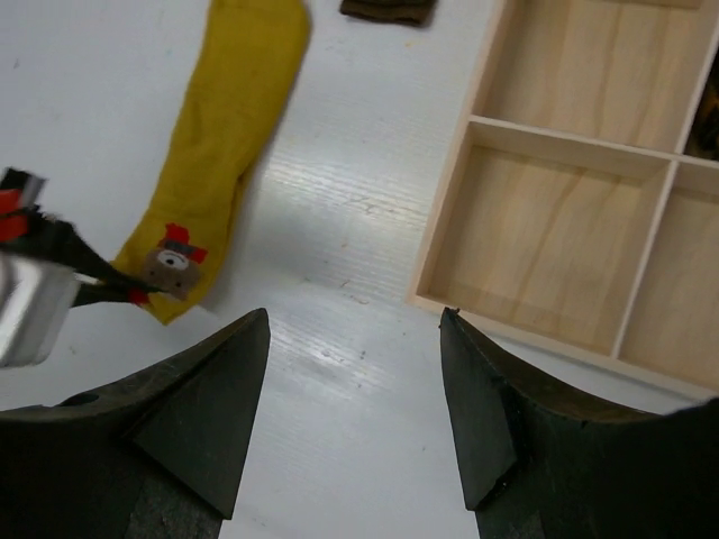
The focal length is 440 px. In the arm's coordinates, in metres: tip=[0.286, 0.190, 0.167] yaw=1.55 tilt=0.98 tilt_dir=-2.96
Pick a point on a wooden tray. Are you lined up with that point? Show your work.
Wooden tray: at (573, 233)
Spot straight below the gripper: (430, 312)
Offset right in the image ≈ 0.091 m
Offset up in the image ≈ 0.050 m
Image right, in the arm's axes = (cos(yaw), sin(yaw)) = (cos(1.55), sin(1.55)) = (0.021, 1.000)
Image up, in the arm's axes = (-sin(yaw), cos(yaw)) = (-1.000, 0.021)
Move = offset right · image right + offset up · image up = 0.091 · (0.021, 1.000) + 0.050 · (-1.000, 0.021) = (-0.048, 0.092) m
Goal = tip + move = (0.286, 0.190) + (-0.048, 0.092) = (0.238, 0.282) m
Distance to move = √((-0.048)² + 0.092²) = 0.104 m
Lined up (within 0.02 m)? 0.104 ≥ 0.02, so no
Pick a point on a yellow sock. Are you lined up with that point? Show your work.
Yellow sock: at (255, 38)
Spot straight below the gripper: (430, 312)
Offset right in the image ≈ -0.129 m
Offset up in the image ≈ 0.208 m
Image right, in the arm's axes = (cos(yaw), sin(yaw)) = (cos(1.55), sin(1.55)) = (0.021, 1.000)
Image up, in the arm's axes = (-sin(yaw), cos(yaw)) = (-1.000, 0.021)
Move = offset right · image right + offset up · image up = -0.129 · (0.021, 1.000) + 0.208 · (-1.000, 0.021) = (-0.211, -0.125) m
Goal = tip + move = (0.286, 0.190) + (-0.211, -0.125) = (0.075, 0.065) m
Distance to move = √((-0.211)² + (-0.125)²) = 0.245 m
Lined up (within 0.02 m)? 0.245 ≥ 0.02, so no
